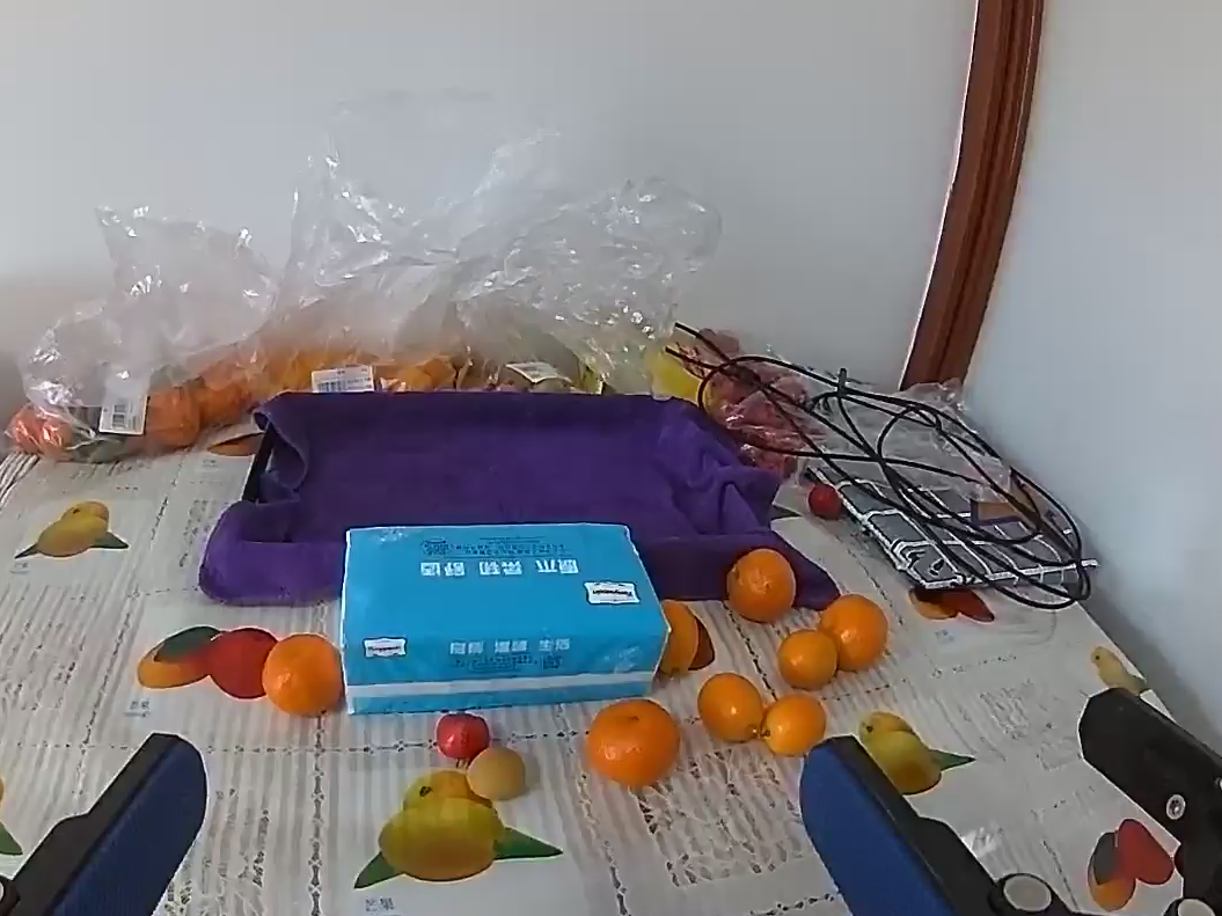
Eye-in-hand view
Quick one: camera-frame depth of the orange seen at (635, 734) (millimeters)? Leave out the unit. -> 307
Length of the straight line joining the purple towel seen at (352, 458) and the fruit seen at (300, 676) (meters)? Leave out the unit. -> 0.241
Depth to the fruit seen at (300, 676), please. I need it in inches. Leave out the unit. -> 12.9
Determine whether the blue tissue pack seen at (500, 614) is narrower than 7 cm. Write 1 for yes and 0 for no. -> 0
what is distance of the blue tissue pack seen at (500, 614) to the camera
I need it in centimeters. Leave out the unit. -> 32.7
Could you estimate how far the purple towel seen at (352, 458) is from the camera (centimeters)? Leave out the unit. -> 53.2
